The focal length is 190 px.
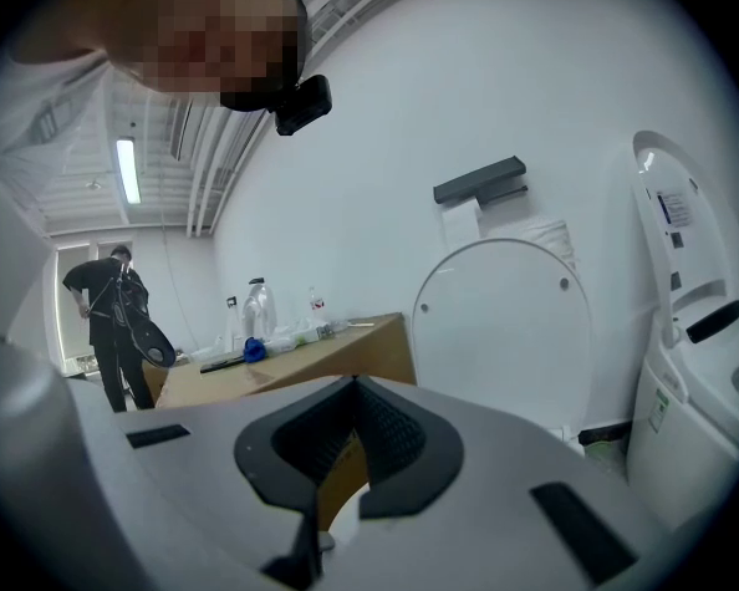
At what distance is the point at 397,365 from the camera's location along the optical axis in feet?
2.29

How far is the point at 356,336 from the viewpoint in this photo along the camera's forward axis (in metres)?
0.60

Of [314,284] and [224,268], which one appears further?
[224,268]

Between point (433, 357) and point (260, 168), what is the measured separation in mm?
2068

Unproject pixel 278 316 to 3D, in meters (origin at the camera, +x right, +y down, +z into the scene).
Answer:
(-0.787, 0.187, 1.513)

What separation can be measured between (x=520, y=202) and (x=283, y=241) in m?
1.39

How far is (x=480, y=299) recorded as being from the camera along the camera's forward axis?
1.133 feet

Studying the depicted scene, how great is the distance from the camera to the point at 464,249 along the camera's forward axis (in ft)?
1.15

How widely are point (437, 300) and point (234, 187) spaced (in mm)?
2863

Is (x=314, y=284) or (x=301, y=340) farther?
(x=314, y=284)

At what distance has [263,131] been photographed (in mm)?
1323

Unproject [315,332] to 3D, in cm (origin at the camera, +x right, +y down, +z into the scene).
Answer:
(-21.0, 14.7, 71.0)

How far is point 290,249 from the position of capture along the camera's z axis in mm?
1232

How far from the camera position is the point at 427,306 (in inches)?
16.34

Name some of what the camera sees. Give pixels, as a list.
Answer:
- strip light [128,168]

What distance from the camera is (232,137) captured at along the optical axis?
1290 millimetres

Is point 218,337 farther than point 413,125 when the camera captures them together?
Yes

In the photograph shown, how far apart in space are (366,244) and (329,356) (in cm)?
54.3
